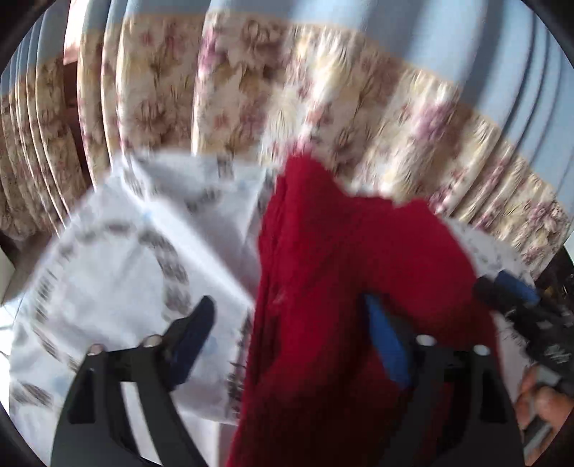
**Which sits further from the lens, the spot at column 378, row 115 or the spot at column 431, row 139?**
Probably the spot at column 378, row 115.

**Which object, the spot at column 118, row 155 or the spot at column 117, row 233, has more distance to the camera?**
the spot at column 118, row 155

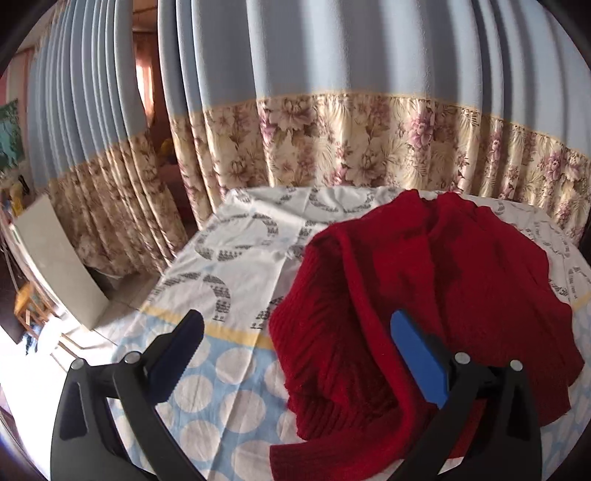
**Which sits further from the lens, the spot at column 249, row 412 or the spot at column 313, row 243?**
Probably the spot at column 313, row 243.

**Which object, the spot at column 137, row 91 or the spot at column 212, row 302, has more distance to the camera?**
the spot at column 137, row 91

